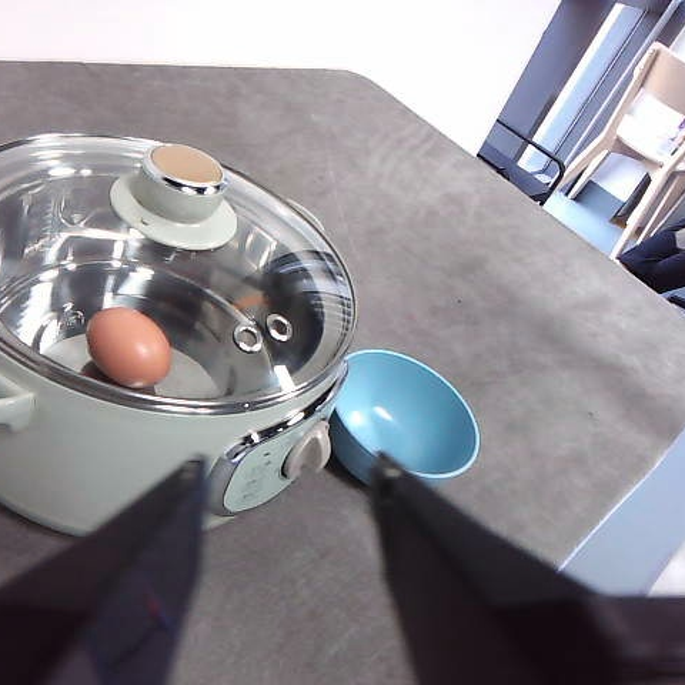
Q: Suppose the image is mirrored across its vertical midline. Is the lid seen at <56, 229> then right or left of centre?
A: Right.
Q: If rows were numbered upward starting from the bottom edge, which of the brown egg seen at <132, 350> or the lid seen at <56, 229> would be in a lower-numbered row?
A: The brown egg.
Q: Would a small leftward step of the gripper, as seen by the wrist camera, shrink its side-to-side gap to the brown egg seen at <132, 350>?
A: Yes.
